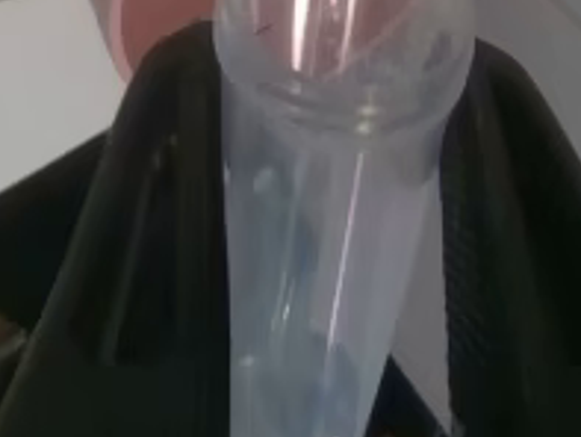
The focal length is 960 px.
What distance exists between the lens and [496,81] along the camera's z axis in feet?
0.36

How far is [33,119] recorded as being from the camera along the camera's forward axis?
0.36 metres

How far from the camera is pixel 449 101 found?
4.26 inches

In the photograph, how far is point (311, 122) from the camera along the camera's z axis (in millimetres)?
107

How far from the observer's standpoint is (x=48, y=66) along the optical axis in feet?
1.12

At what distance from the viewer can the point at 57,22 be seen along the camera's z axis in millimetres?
322

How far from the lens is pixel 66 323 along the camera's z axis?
0.266 feet
